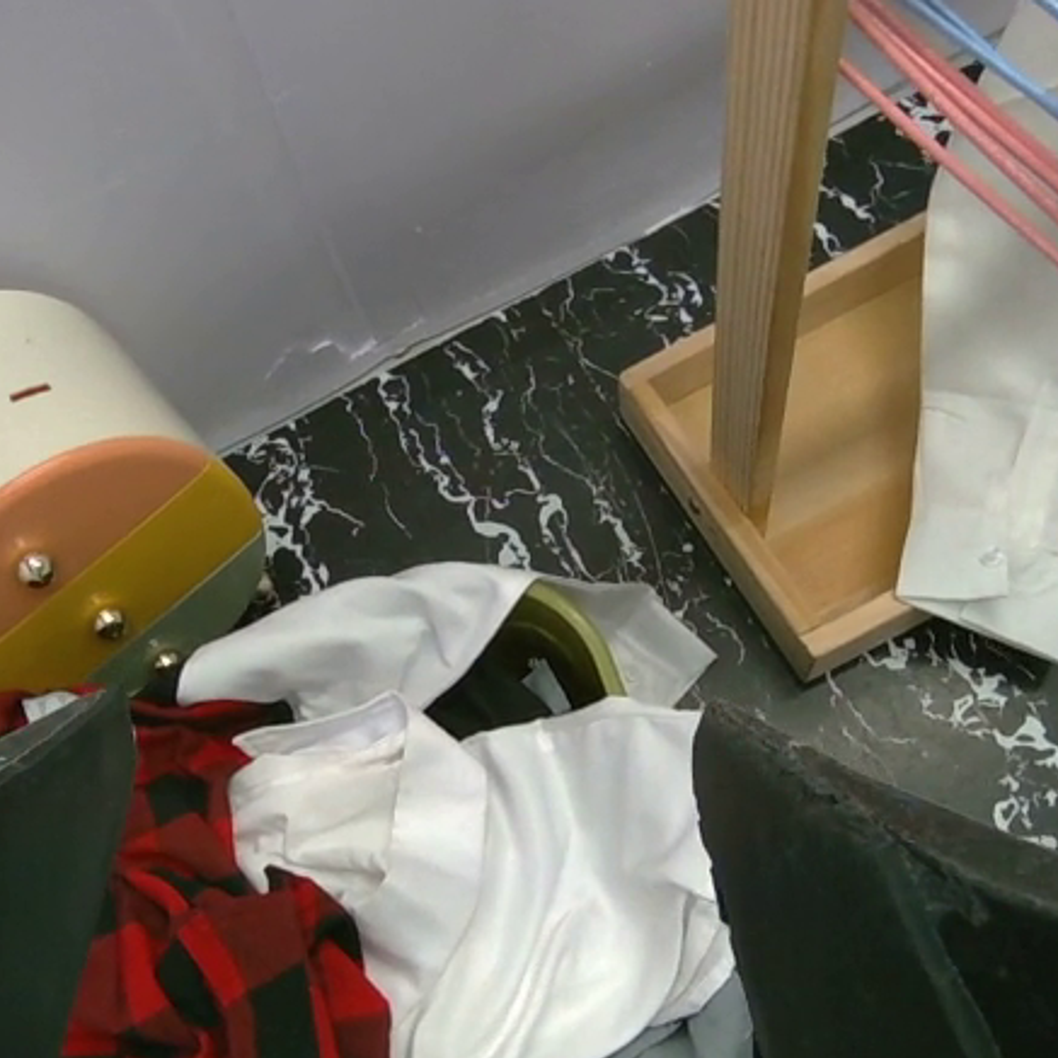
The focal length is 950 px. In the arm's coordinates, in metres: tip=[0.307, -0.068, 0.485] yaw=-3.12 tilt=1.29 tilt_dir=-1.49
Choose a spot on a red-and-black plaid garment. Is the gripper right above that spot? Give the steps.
Red-and-black plaid garment: pixel (228, 1022)
Where the gripper would land: (559, 901)
Offset right in the picture ≈ -0.133 m
Offset up in the picture ≈ -0.052 m
Picture right, in the arm's axes = (cos(yaw), sin(yaw)) = (cos(-3.12), sin(-3.12)) = (-1.000, -0.022)
Picture up, in the arm's axes = (-sin(yaw), cos(yaw)) = (0.022, -1.000)
Move = offset right × picture right + offset up × picture up = -0.133 × (-1.000, -0.022) + (-0.052) × (0.022, -1.000) = (0.132, 0.055) m
Goal = tip + move = (0.307, -0.068) + (0.132, 0.055) = (0.439, -0.013) m
Length of the move = √(0.132² + 0.055²) = 0.143 m
Lined up (within 0.02 m)? 0.143 ≥ 0.02, so no
